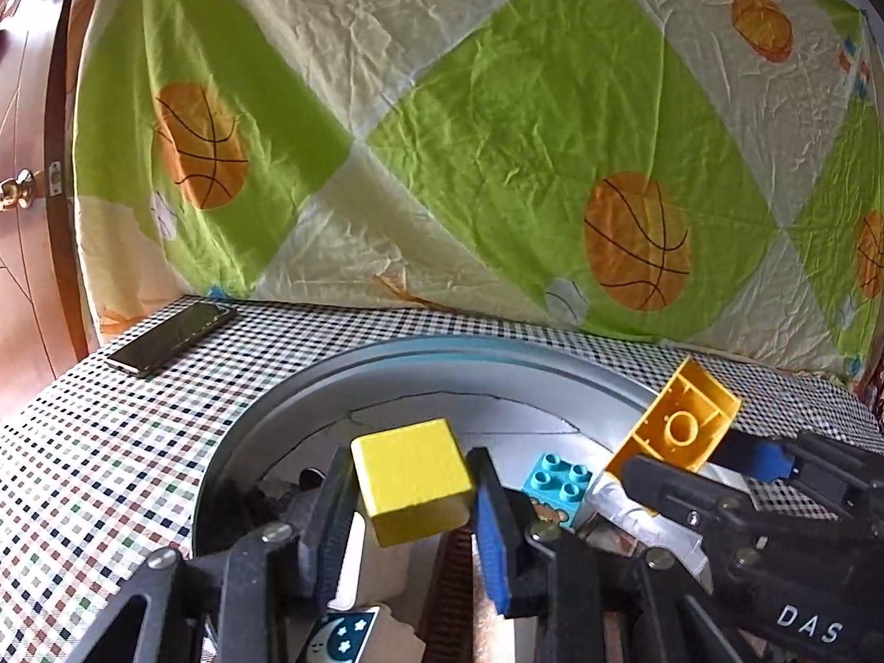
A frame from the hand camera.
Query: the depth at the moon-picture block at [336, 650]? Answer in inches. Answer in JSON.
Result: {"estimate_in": 3.8}
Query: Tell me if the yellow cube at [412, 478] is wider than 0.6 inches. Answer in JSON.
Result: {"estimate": true}
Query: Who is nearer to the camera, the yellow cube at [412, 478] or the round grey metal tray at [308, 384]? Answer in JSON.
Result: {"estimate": "yellow cube"}
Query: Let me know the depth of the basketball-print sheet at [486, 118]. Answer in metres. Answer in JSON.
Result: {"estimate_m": 0.323}
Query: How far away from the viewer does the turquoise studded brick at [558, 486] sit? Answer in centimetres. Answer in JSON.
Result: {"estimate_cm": 17.5}
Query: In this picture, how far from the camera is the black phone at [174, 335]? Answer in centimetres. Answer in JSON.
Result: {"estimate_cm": 35.9}
